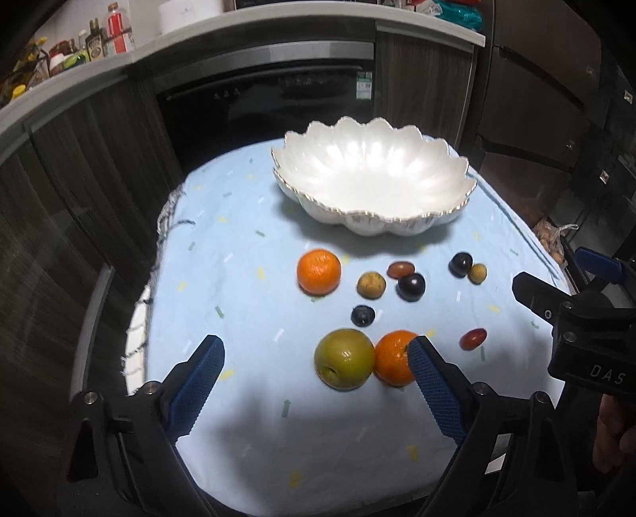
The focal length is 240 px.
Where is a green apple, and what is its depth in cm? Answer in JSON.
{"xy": [344, 359], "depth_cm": 16.4}
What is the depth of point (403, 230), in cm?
24.3
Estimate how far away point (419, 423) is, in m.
0.161
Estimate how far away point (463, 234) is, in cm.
28.7
